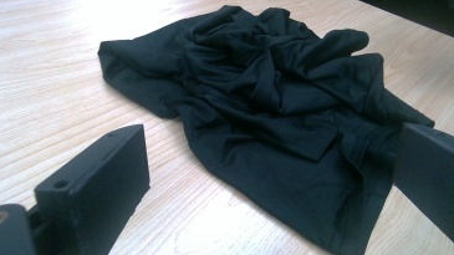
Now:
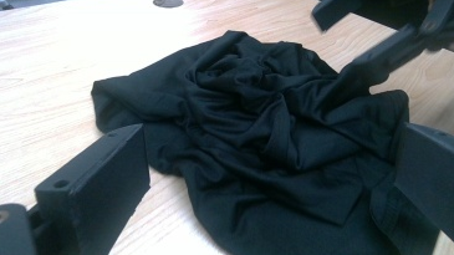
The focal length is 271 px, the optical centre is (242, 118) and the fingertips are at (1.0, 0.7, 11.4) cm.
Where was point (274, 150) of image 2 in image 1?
[259, 95]
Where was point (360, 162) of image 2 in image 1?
[338, 115]
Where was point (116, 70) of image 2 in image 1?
[120, 36]
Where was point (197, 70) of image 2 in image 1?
[194, 31]
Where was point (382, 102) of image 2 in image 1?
[359, 62]
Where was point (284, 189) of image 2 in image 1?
[267, 128]
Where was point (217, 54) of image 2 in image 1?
[213, 22]
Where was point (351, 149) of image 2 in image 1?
[330, 102]
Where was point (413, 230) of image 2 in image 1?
[378, 164]
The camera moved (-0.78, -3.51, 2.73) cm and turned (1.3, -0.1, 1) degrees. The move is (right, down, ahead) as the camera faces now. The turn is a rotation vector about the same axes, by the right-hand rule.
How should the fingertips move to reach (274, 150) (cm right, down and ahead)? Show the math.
Same point in image 1: (259, 95)
Lens distortion: small
Corrected for the turn = (259, 95) rotated by (-1.3, 0.1, -1) degrees = (259, 101)
Parallax in y = 101 - 150 = -49 px
Pixels from centre = 101 - 118 = -17 px
Depth = (focal length · move down - pixels from centre · move ahead) / parallax = (271 · (-3.51) - (-17) · 2.73) / (-49) = (-951.21 - (-46.41)) / (-49) = -904.8 / (-49) = 18.5 cm
Right of the camera = (x - centre x) · depth / focal length = (274 - 242) · 18.5 / 271 = 2.2 cm
Down from the camera = (y - centre y) · depth / focal length = (150 - 118) · 18.5 / 271 = 2.2 cm
Offset = (right, down, depth) - fingertips = (2.2, 2.2, 18.5) - (1.0, 0.7, 11.4) = (1.2, 1.5, 7.1) cm
Is that point where the fingertips would close? no
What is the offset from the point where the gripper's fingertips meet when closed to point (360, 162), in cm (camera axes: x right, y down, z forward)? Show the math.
Same point in image 1: (338, 115)
Lens distortion: small
Corrected for the turn = (338, 115) rotated by (-1.3, 0.1, -1) degrees = (339, 119)
Parallax in y = 119 - 162 = -43 px
Pixels from centre = 119 - 118 = 1 px
Depth = (focal length · move down - pixels from centre · move ahead) / parallax = (271 · (-3.51) - 1 · 2.73) / (-43) = (-951.21 - 2.73) / (-43) = -953.94 / (-43) = 22.2 cm
Right of the camera = (x - centre x) · depth / focal length = (360 - 242) · 22.2 / 271 = 9.7 cm
Down from the camera = (y - centre y) · depth / focal length = (162 - 118) · 22.2 / 271 = 3.6 cm
Offset = (right, down, depth) - fingertips = (9.7, 3.6, 22.2) - (1.0, 0.7, 11.4) = (8.7, 2.9, 10.8) cm
Is that point where the fingertips would close? no
